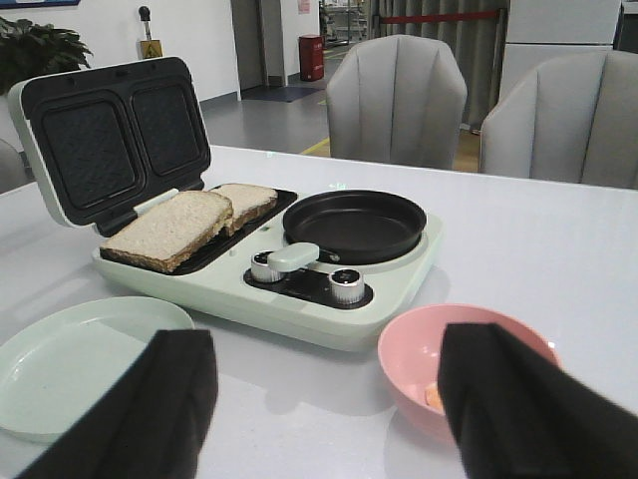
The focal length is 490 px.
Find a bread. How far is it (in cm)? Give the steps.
Location: (162, 239)
Endpoints: (129, 263), (220, 196)
Size in the image = √((220 − 129)² + (263 − 196)²) = 113 px
Physical size ≈ 13.4 cm
Distance = focal length × physical size / size in the image = 490 × 13.4 / 113 = 58.1 cm
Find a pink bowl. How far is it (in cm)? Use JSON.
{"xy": [409, 346], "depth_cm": 41.6}
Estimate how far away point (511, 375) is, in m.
0.088
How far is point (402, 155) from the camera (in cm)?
187.5
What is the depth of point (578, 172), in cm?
125.3
